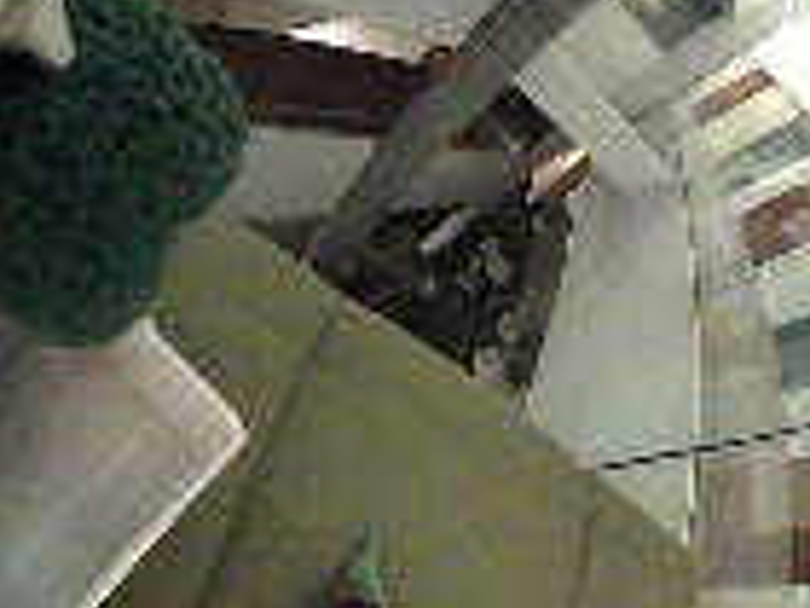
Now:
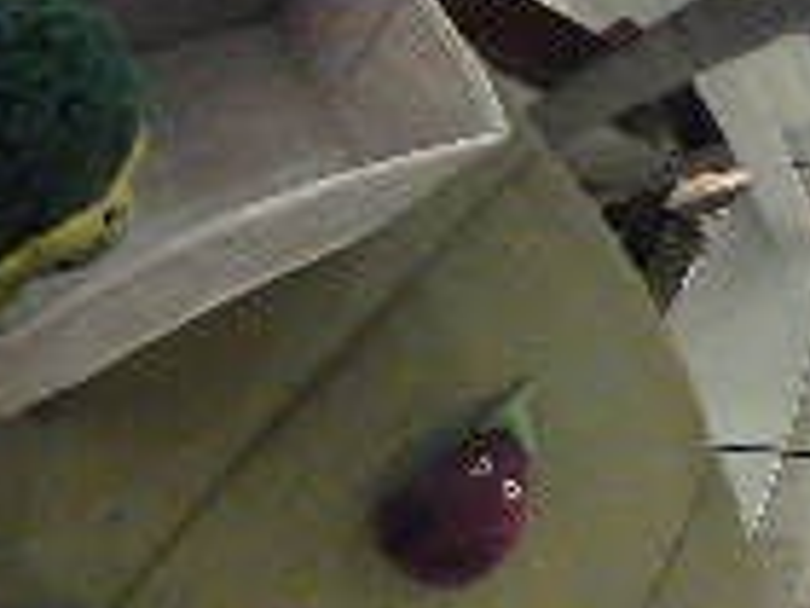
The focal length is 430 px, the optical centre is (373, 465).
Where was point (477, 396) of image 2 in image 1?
[328, 569]
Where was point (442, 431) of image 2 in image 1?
out of view
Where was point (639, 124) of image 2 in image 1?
[479, 137]
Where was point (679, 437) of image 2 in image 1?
[547, 491]
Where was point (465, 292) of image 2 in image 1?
[298, 483]
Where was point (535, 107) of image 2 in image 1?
[370, 162]
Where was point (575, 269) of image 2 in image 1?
[394, 407]
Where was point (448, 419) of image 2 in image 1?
[310, 597]
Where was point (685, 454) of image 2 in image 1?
[559, 502]
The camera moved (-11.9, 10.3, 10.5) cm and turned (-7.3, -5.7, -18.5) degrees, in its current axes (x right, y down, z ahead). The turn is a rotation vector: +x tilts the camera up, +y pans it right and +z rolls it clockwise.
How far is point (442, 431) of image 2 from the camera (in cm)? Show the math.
Same point in image 1: out of view, so can't triangulate
Estimated depth ≈ 39.4 cm
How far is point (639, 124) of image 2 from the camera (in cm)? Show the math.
Same point in image 1: (479, 137)
Lens distortion: too large to triangulate
Estimated depth ≈ 425.3 cm
